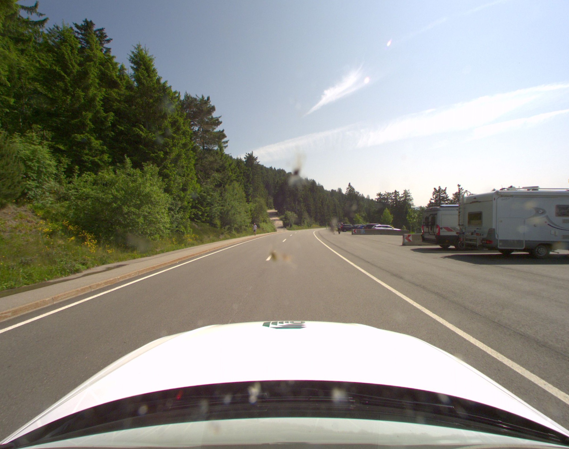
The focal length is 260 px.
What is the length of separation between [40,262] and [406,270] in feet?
38.3

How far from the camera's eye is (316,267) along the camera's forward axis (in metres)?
9.19

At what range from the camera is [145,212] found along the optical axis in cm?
1310

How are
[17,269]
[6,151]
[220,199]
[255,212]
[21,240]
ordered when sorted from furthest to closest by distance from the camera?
[255,212] → [220,199] → [6,151] → [21,240] → [17,269]

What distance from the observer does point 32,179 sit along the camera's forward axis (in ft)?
39.0

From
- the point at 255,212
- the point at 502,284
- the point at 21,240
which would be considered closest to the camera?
the point at 502,284

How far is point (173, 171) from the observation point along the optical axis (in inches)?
829

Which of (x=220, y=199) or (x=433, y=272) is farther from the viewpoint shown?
(x=220, y=199)

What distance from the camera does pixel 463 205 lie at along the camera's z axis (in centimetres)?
1293

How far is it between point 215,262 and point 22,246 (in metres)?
6.48

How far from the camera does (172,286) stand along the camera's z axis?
21.3ft

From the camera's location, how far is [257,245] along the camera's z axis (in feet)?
63.2

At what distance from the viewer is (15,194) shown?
10.5 meters

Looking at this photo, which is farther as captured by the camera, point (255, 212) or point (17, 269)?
point (255, 212)

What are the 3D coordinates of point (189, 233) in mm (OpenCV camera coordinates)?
(-8477, 830, 22744)

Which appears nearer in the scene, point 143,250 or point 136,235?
point 143,250

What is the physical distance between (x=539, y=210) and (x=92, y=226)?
2069 cm

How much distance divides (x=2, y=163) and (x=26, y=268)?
4987 millimetres

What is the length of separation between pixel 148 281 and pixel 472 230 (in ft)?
45.3

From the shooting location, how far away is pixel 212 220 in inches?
1214

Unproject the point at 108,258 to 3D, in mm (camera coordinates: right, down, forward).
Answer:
(-7493, 1421, 10882)

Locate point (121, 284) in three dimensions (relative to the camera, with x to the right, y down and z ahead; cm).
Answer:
(-438, 160, 688)

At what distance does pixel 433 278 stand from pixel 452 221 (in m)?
9.17
